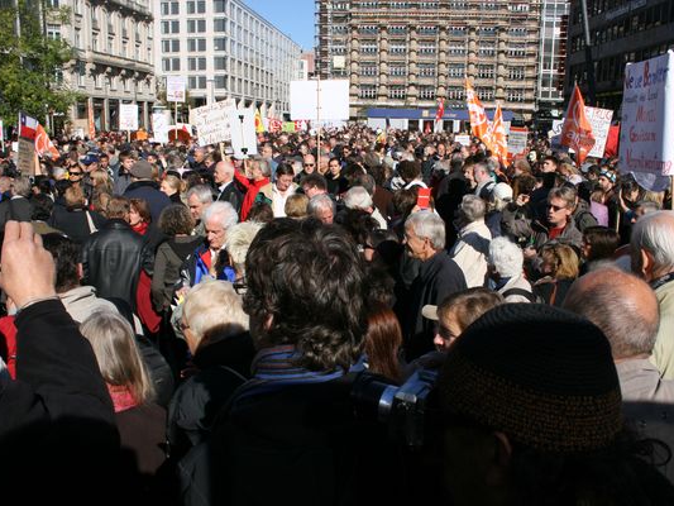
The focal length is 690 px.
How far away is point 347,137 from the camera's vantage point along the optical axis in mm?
38621

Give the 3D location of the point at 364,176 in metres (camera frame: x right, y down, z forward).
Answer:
(0.36, -0.99, 8.93)

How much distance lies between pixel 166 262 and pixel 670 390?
163 inches

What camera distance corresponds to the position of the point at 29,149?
1035 cm

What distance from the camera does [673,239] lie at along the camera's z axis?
324 centimetres

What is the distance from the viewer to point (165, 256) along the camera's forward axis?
18.5 feet

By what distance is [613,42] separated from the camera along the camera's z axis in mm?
57859

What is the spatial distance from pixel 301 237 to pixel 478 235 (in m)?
4.25

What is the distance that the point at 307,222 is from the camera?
87.7 inches

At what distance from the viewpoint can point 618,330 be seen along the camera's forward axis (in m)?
2.45

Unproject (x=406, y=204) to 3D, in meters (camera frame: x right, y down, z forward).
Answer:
(0.72, -0.50, 7.10)

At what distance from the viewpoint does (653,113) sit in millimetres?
5473

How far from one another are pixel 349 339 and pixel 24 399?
2.82ft

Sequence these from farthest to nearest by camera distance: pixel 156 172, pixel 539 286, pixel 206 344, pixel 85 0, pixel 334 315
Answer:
1. pixel 85 0
2. pixel 156 172
3. pixel 539 286
4. pixel 206 344
5. pixel 334 315

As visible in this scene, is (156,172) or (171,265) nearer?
(171,265)

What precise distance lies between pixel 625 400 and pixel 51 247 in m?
3.11

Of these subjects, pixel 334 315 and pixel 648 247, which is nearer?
pixel 334 315

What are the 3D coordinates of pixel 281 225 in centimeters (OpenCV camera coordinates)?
(-19, -9, 230)

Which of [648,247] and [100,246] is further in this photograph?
[100,246]

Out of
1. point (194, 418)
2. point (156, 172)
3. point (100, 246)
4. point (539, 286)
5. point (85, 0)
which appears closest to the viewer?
point (194, 418)

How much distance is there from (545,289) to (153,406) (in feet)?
9.34

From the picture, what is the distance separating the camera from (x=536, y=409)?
3.94 feet

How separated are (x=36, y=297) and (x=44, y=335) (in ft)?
0.38
